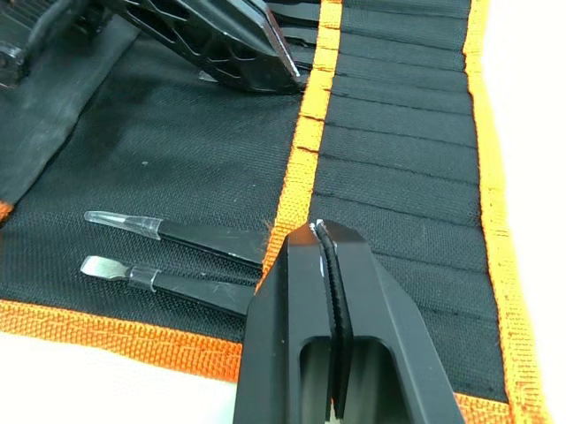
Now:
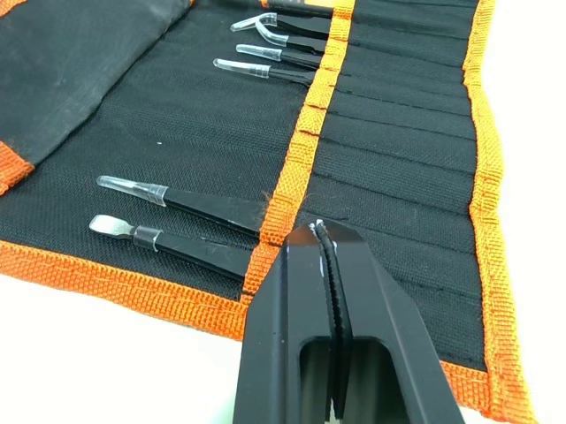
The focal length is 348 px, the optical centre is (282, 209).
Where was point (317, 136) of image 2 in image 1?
[316, 153]
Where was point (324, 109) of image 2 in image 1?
[321, 121]
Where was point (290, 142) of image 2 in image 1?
[288, 161]
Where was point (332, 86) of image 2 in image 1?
[327, 90]
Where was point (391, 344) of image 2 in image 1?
on the gripper
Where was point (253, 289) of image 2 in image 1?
hidden
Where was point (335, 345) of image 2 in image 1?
on the gripper
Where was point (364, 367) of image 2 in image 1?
on the gripper
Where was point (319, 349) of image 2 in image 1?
on the gripper
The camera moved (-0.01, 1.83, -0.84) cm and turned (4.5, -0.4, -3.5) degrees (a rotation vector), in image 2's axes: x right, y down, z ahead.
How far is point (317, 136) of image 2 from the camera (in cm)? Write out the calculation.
In image 1: (316, 153)
Lens distortion: small
Without the rotation = (316, 153) rotated by (-4.5, 0.4, 3.5) degrees = (321, 183)
Shift in y = 183 - 136 = 47 px
Pixels from centre = 183 - 209 = -26 px
Depth = (focal length · move down - pixels from centre · move ahead) / shift = (348 · 1.83 - (-26) · (-0.84)) / 47 = (636.84 - 21.84) / 47 = 615 / 47 = 13.1 cm
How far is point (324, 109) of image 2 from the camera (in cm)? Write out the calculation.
In image 1: (321, 121)
Lens distortion: small
Without the rotation = (321, 121) rotated by (-4.5, 0.4, 3.5) degrees = (327, 152)
Shift in y = 152 - 109 = 43 px
Pixels from centre = 152 - 209 = -57 px
Depth = (focal length · move down - pixels from centre · move ahead) / shift = (348 · 1.83 - (-57) · (-0.84)) / 43 = (636.84 - 47.88) / 43 = 588.96 / 43 = 13.7 cm
